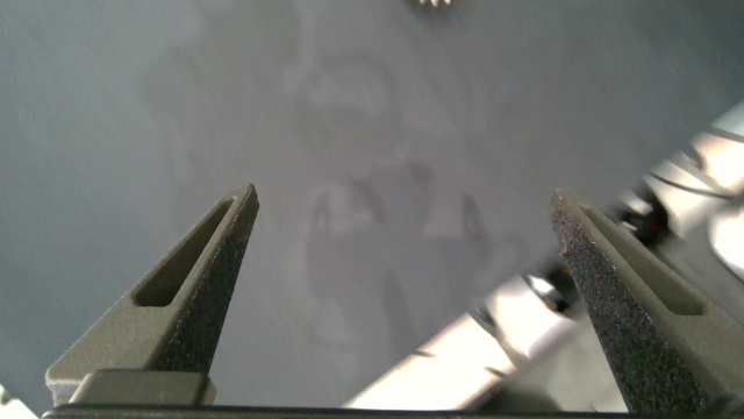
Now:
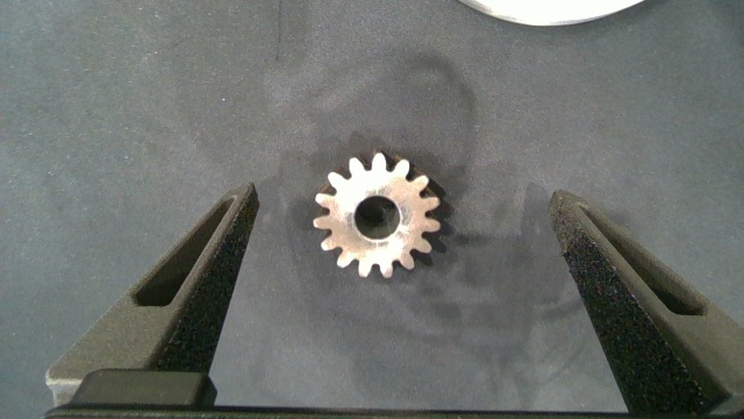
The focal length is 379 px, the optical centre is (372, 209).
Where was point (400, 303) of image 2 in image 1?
[430, 55]
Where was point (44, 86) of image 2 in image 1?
out of view
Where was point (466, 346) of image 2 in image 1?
[464, 95]
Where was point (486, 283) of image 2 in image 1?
[483, 54]
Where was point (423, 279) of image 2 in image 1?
[446, 43]
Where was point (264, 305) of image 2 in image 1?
[350, 38]
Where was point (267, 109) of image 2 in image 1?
out of view
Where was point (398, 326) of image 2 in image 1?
[425, 71]
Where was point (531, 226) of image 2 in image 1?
[515, 24]
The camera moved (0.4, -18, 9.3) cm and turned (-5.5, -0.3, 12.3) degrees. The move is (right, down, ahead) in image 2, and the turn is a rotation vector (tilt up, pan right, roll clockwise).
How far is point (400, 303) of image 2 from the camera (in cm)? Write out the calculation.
Same point in image 1: (430, 55)
Lens distortion: small
Corrected for the turn = (430, 55) rotated by (5.5, 0.3, -12.3) degrees = (395, 1)
Disparity in y = 1 - 303 = -302 px
Pixels from centre = 1 - 209 = -208 px
Depth = (focal length × move down - pixels from centre × move ahead) / disparity = (379 × (-18) - (-208) × 9.3) / (-302) = (-6822 - (-1934.4)) / (-302) = -4887.6 / (-302) = 16.2 cm
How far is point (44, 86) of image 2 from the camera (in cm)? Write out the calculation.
Same point in image 1: out of view, so can't triangulate
Depth by eye ≈ 13.7 cm
